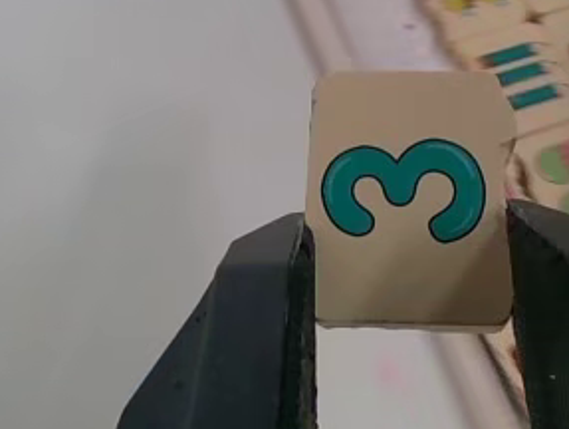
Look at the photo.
Of the two, the spot at pixel 552,422 and the spot at pixel 151,155, the one nearest the camera is the spot at pixel 552,422.
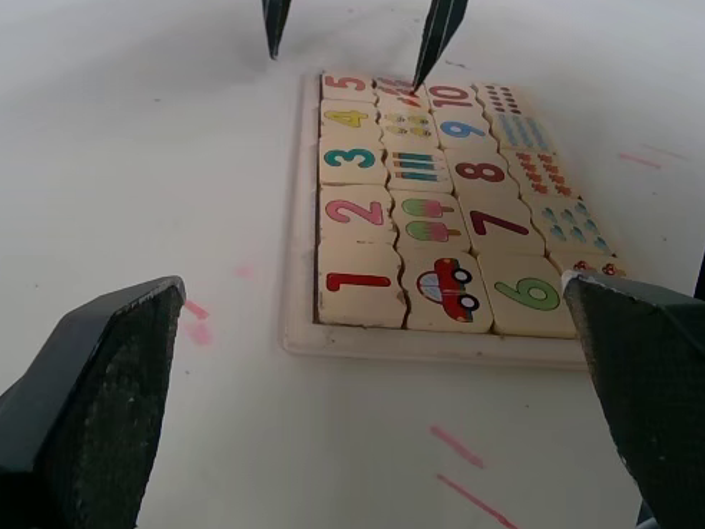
Of the two, the spot at pixel 485,412 and the spot at pixel 672,247, the one nearest the camera is the spot at pixel 485,412.
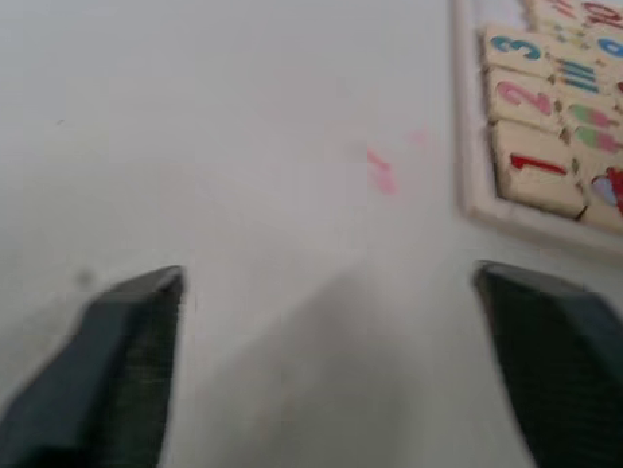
Of the two, the spot at pixel 521,410 and the spot at pixel 252,297, the one nearest the camera is the spot at pixel 521,410.
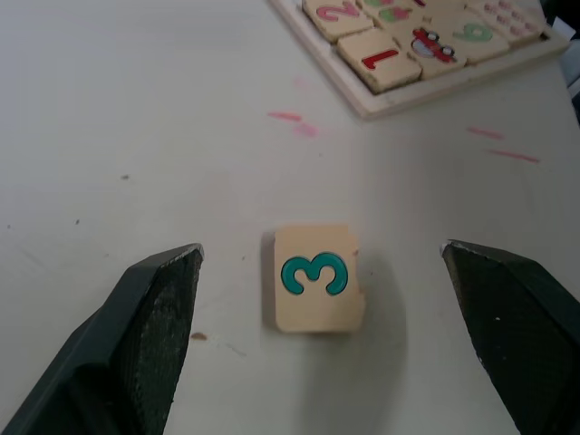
Of the two, the spot at pixel 410,310 and the spot at pixel 431,20, the one nearest the camera is the spot at pixel 410,310.
